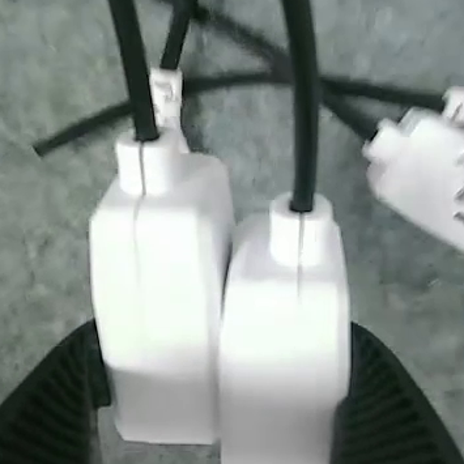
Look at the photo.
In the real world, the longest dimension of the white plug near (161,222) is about six centimetres.
